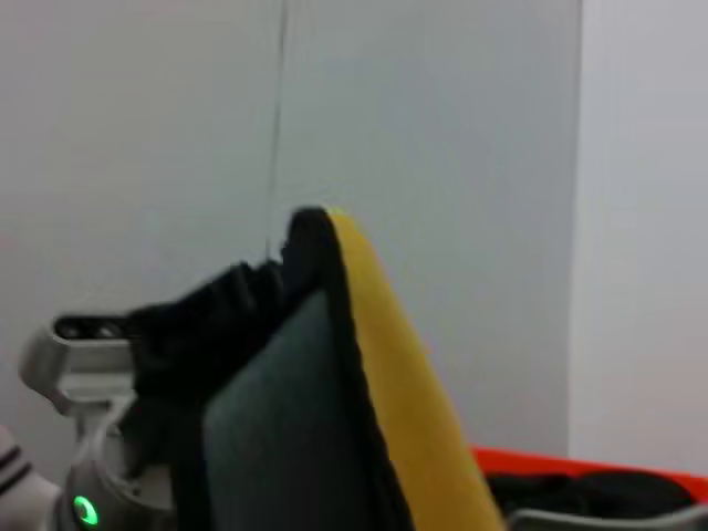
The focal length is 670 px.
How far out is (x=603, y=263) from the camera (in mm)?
813

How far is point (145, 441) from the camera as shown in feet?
0.93

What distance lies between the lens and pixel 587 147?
86.3cm

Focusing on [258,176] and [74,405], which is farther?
[258,176]

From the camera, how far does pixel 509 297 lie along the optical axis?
2.693 ft

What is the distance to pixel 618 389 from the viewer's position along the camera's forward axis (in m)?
0.76

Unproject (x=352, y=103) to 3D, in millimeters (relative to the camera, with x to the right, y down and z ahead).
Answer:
(-11, -189, 774)

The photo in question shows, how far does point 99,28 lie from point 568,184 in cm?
57.8

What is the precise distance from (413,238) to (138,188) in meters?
0.31

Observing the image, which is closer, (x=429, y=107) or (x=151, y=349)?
(x=151, y=349)

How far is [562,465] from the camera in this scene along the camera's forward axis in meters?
0.63

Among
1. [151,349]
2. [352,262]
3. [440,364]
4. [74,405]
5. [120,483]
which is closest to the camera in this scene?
[352,262]

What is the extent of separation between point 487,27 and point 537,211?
0.787 ft

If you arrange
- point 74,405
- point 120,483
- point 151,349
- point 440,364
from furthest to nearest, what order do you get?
point 440,364 > point 74,405 > point 120,483 > point 151,349

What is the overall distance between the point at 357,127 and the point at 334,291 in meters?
0.61

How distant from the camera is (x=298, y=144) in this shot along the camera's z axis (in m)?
0.75

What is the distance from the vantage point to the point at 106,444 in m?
0.30

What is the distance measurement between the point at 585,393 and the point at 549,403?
0.148 ft

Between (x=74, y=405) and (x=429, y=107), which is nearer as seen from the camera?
(x=74, y=405)

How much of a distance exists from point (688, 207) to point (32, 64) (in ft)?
2.23

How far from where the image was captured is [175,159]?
27.79 inches

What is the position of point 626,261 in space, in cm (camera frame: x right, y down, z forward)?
(30.5, -0.6, 77.6)

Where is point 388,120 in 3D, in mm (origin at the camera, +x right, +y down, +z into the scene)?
(32, -173, 787)
